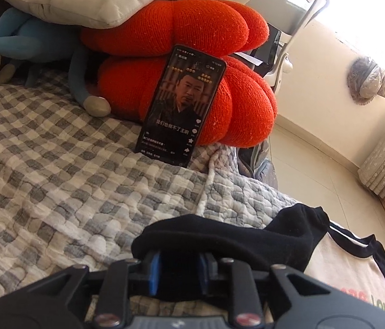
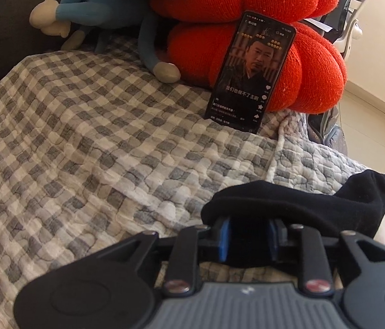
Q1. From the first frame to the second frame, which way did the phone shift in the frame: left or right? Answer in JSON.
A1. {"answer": "right"}

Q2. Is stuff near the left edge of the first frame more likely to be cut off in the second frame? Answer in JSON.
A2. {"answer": "no"}

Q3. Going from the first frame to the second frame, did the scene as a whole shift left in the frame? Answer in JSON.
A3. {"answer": "no"}

